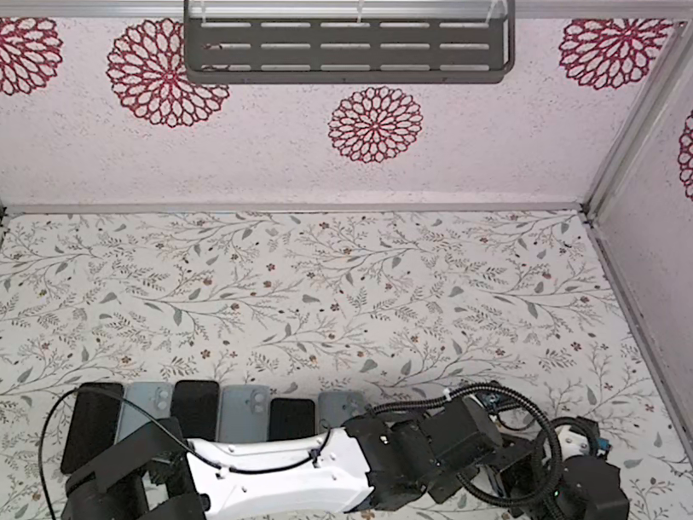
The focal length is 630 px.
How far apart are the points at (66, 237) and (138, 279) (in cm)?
18.2
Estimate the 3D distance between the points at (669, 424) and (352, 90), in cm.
72.5
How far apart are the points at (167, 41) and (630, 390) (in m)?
0.911
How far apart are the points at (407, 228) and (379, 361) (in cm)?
30.4
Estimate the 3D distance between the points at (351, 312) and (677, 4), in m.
0.677
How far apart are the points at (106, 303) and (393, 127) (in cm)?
60.1
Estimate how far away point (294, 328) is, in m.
1.064
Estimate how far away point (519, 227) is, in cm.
121.0
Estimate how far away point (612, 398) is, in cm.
98.8
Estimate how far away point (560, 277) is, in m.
1.134
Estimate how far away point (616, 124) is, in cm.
114.7
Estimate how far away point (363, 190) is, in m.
1.263
